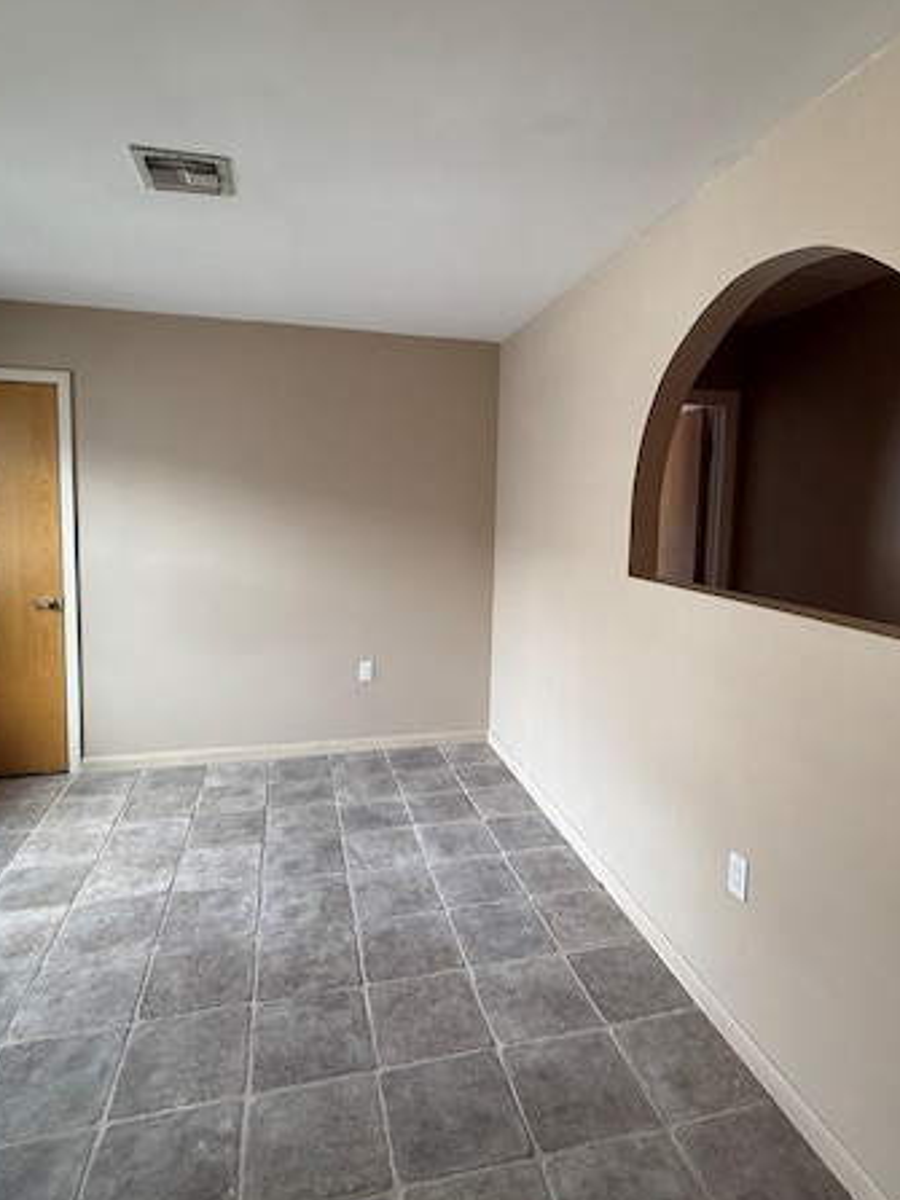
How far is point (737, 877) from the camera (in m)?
1.800
